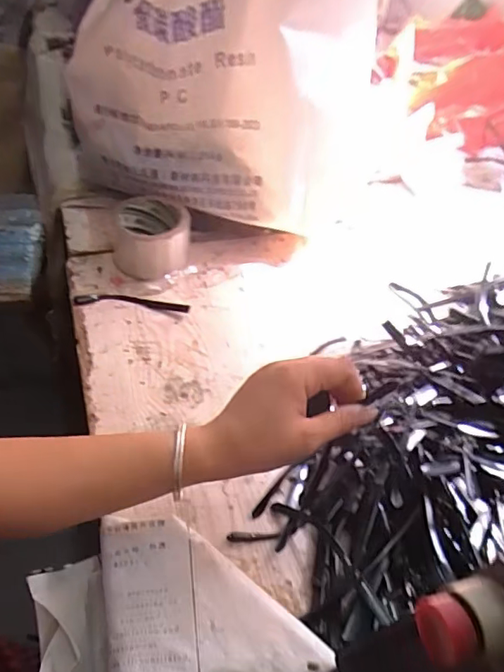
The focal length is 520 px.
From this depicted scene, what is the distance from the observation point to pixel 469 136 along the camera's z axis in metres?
1.089

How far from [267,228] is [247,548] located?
527 mm

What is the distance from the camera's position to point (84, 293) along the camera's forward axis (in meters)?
0.728

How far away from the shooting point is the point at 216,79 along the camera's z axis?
0.786 metres

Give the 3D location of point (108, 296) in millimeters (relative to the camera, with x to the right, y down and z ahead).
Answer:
(-196, -42, 717)

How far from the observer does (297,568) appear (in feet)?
1.472

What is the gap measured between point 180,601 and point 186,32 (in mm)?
661

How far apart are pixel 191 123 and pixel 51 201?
0.273 meters

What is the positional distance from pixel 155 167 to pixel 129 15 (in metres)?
0.167

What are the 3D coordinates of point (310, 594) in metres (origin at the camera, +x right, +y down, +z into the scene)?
(0.053, 0.232, 0.428)

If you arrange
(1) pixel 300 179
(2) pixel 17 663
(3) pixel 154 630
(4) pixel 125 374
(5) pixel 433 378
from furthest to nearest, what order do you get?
1. (1) pixel 300 179
2. (4) pixel 125 374
3. (5) pixel 433 378
4. (2) pixel 17 663
5. (3) pixel 154 630

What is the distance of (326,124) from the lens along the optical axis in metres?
0.800

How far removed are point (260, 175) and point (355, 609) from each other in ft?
1.927

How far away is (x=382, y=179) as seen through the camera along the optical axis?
1.032 meters

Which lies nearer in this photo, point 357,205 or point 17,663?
point 17,663

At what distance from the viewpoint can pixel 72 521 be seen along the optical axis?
390 millimetres

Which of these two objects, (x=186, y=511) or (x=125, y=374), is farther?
(x=125, y=374)

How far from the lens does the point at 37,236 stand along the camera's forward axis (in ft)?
4.573

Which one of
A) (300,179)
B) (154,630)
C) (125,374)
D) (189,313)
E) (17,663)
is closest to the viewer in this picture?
(154,630)

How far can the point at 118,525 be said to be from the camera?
1.450ft

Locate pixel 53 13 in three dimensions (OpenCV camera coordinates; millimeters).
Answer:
(-562, -832, 1660)

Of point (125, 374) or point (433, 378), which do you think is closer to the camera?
point (433, 378)

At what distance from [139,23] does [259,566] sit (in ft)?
2.194
